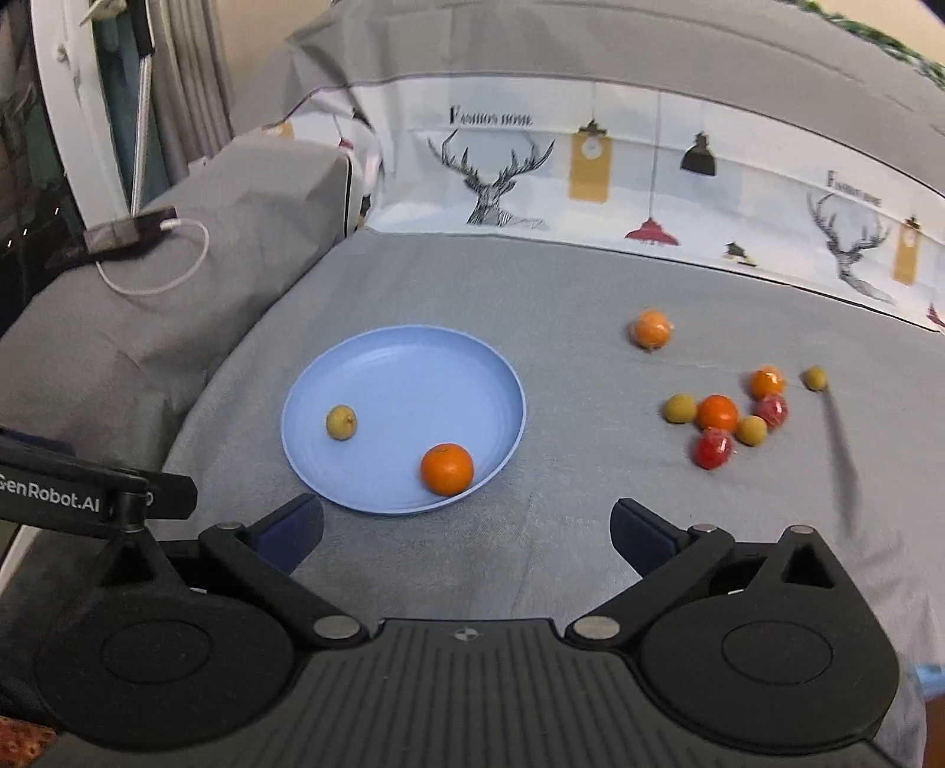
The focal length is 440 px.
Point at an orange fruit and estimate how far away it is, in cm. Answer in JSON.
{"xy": [447, 465], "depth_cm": 30.4}
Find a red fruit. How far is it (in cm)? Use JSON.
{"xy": [713, 449], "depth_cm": 31.4}
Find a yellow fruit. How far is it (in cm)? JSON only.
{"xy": [339, 422], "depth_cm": 34.0}
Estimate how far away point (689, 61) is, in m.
0.442
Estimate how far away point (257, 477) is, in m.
0.328
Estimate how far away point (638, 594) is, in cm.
6.5
